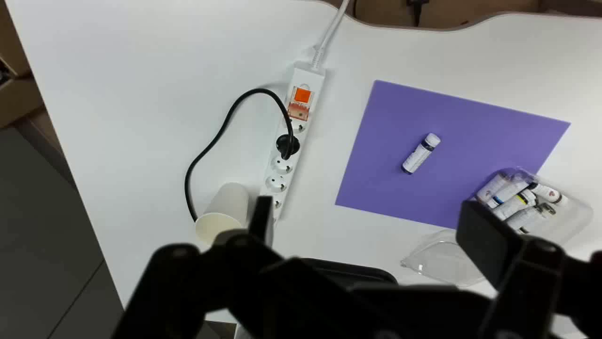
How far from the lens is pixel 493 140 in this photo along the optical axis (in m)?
0.581

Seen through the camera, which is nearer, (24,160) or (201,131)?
(201,131)

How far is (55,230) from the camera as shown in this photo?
1445 mm

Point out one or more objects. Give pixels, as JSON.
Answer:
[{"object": "black cable", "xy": [220, 129]}, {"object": "transparent lid", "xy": [445, 263]}]

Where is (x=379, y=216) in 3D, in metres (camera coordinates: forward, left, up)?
(0.692, -0.154, -0.091)

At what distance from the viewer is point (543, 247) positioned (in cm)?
11.4

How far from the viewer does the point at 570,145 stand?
1.895 feet

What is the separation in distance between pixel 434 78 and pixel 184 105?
1.349ft

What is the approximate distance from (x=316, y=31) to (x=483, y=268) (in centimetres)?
44.4

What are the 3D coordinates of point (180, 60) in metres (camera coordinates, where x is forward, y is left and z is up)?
(0.547, 0.193, 0.174)

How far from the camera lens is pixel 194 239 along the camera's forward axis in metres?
0.770

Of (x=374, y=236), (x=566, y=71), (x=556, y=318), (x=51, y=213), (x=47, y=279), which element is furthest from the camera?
(x=51, y=213)

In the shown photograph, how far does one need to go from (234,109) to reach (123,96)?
0.191 meters

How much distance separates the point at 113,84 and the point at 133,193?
233 mm

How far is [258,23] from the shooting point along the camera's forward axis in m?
0.507

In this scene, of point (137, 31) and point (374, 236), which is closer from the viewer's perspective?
point (137, 31)

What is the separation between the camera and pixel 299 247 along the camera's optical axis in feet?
2.493

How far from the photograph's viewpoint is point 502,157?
59.7cm
